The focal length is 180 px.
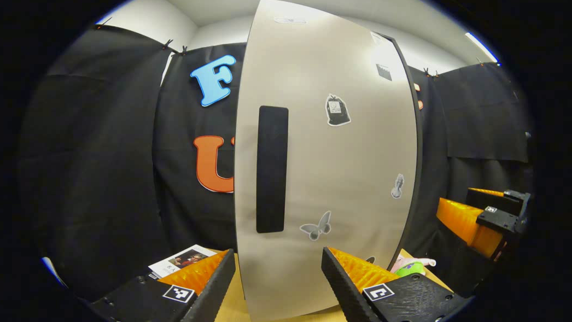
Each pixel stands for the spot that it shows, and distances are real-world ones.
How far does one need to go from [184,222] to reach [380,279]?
0.95 meters

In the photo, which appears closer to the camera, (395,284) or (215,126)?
(395,284)

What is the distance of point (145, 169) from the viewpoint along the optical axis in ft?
2.13

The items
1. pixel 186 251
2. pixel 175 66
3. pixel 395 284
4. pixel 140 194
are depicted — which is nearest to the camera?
pixel 395 284

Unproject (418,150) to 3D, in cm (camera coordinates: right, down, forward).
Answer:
(27.5, -3.1, 28.8)

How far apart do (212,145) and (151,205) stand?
482mm

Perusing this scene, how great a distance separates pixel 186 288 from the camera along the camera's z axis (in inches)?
2.40

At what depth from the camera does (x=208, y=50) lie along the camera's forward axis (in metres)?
0.79

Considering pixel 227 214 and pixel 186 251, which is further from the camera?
pixel 227 214

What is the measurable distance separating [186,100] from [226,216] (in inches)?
28.32

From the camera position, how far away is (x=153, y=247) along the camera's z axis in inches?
24.25

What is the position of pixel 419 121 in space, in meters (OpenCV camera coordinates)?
(0.287, -0.105, 0.287)

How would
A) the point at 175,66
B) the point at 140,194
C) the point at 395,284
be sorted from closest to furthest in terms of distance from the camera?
the point at 395,284 → the point at 140,194 → the point at 175,66

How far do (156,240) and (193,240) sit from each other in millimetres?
222

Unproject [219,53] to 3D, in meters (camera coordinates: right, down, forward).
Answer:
(-0.386, -0.741, 0.806)

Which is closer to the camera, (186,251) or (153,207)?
(186,251)

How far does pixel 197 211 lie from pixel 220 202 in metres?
0.15

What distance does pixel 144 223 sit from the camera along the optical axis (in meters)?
0.60

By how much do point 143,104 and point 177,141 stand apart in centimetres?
30.3

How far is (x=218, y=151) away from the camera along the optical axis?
2.547 ft

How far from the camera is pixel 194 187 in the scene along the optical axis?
76.1cm

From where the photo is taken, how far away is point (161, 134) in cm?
71.5

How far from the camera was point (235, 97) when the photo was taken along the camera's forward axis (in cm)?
81.0
